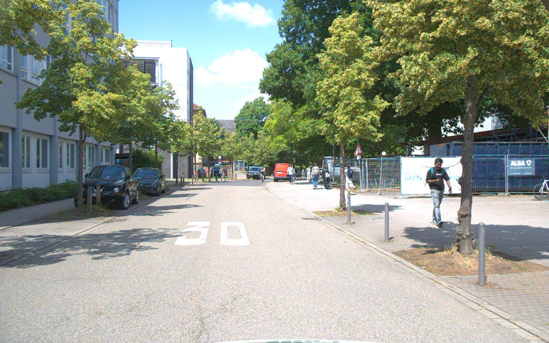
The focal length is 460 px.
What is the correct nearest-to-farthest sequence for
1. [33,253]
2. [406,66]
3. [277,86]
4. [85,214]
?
[406,66] → [33,253] → [85,214] → [277,86]

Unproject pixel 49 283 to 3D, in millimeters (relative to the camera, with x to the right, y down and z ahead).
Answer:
(-3030, 1450, 6105)

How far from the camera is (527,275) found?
6683 millimetres

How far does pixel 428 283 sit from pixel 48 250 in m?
6.94

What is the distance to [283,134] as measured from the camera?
56.7m

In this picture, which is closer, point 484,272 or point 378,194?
point 484,272

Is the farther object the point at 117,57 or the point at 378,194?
the point at 378,194

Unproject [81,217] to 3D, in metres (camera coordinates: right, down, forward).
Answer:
(-6.15, 1.44, 14.35)

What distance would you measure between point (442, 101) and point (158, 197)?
18834 millimetres

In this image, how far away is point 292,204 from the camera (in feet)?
65.4

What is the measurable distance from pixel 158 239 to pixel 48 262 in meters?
2.58

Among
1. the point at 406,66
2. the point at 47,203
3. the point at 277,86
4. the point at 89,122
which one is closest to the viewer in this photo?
the point at 406,66

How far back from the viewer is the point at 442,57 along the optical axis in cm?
674

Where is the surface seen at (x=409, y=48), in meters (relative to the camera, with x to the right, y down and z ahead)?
(1.97, -1.73, 6.96)

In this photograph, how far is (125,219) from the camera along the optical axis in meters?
14.4

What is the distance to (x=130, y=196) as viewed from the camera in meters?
17.5

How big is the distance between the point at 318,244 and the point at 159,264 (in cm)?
344

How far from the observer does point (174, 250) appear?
27.7 feet

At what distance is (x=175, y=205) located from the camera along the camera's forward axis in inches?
760

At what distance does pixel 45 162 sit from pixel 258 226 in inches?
720

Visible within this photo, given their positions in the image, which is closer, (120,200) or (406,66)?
(406,66)

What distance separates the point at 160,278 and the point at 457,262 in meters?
4.63

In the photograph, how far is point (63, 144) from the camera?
2763 centimetres
